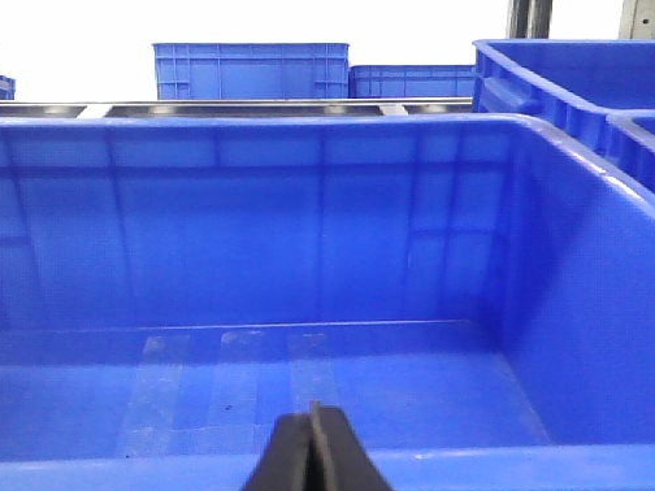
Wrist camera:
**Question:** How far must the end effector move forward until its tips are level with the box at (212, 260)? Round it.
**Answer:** 31 centimetres

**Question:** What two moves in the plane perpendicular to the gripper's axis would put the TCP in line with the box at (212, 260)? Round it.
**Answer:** Left 6 centimetres; down 6 centimetres

